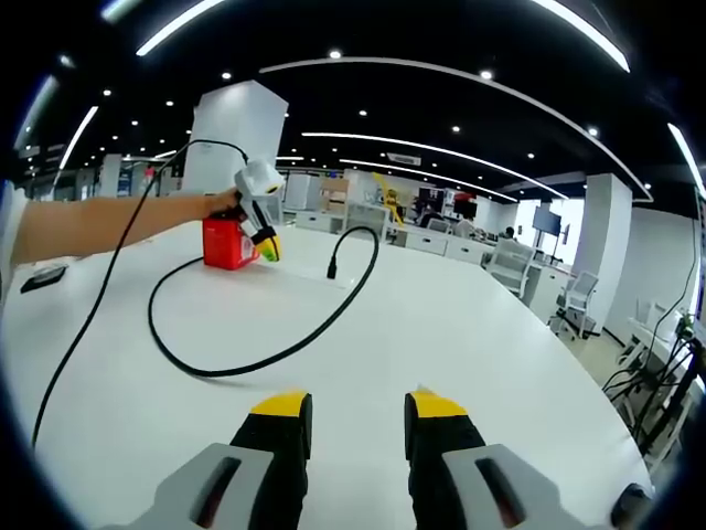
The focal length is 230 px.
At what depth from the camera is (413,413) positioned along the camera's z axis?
0.088 meters

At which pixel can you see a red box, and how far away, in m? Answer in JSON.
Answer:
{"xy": [228, 244], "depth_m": 0.388}

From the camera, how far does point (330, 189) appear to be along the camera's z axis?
2.950 meters

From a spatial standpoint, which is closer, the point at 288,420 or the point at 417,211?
the point at 288,420

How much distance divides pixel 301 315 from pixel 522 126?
4093 mm

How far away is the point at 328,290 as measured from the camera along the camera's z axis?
1.307 feet

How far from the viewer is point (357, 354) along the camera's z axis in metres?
0.241

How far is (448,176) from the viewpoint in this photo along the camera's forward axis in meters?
5.007

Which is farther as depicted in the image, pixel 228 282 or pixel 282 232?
pixel 282 232

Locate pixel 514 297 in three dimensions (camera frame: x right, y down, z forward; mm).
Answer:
(446, 54, 545)

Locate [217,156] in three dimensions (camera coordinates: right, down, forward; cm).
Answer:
(-182.7, -161.9, 238.1)

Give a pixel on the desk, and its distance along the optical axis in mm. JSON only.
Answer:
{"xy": [485, 331], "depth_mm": 330}

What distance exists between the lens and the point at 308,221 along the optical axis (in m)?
2.354

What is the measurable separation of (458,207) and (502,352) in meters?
4.826

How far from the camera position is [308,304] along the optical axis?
13.26 inches

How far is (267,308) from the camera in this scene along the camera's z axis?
300mm

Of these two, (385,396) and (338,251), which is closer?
(385,396)

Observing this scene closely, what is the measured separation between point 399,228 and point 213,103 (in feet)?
10.464

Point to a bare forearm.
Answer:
(110, 226)

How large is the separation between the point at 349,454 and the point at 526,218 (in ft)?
20.731
